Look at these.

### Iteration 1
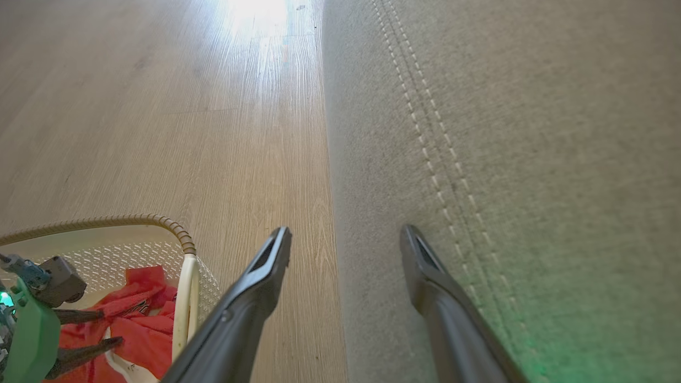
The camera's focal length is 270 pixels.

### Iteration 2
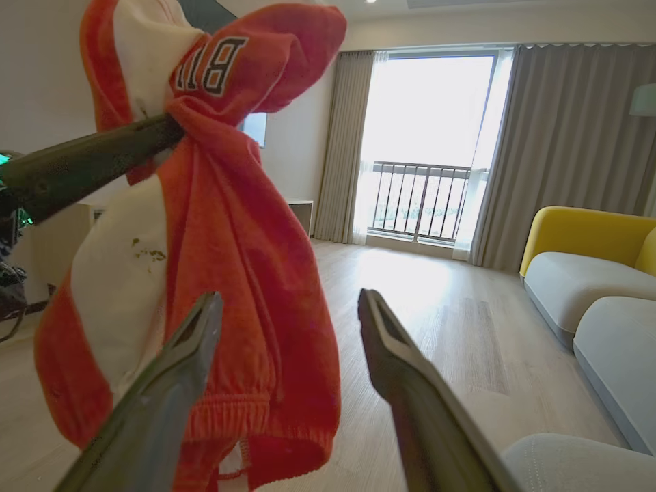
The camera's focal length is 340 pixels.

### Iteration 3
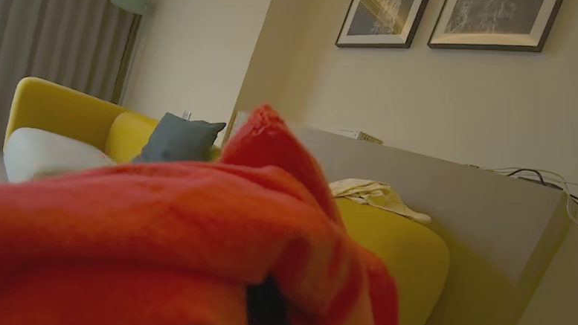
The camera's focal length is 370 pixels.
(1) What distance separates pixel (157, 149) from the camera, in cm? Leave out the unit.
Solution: 150.4
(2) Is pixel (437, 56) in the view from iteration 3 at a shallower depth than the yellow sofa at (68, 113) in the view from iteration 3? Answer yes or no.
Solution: yes
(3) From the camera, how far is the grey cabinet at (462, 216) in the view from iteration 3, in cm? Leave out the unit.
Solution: 105.0
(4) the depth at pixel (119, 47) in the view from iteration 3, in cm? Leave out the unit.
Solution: 291.0
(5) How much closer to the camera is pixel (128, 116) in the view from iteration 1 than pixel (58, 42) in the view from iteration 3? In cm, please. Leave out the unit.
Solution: 200.3
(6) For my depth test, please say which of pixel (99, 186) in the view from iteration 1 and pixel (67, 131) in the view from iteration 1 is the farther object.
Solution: pixel (67, 131) in the view from iteration 1
